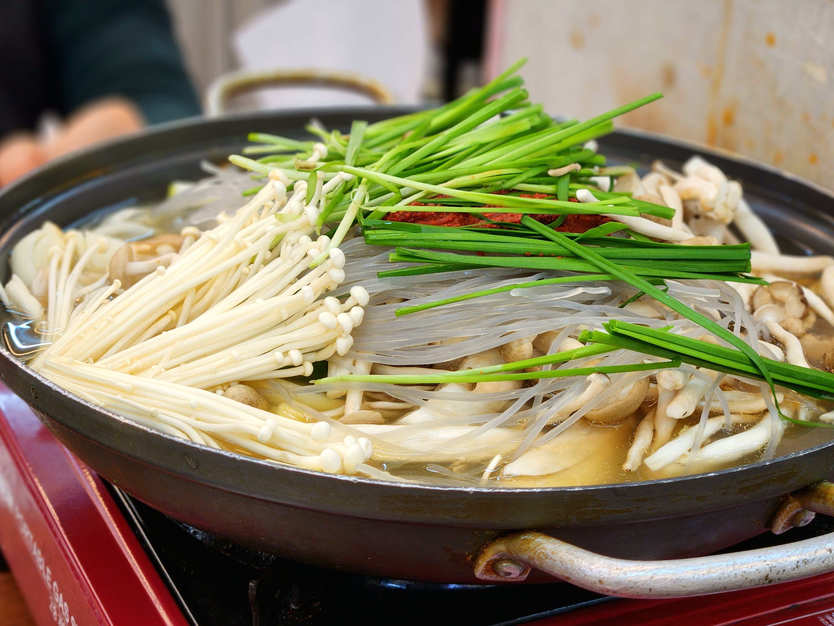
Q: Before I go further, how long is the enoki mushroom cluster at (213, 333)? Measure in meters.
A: 0.115m
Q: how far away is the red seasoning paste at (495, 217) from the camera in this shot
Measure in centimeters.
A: 34.7cm
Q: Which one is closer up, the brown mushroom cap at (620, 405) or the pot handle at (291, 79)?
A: the brown mushroom cap
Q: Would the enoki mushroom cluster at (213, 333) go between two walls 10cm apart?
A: yes
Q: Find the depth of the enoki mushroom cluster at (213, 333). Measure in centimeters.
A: 33.5cm
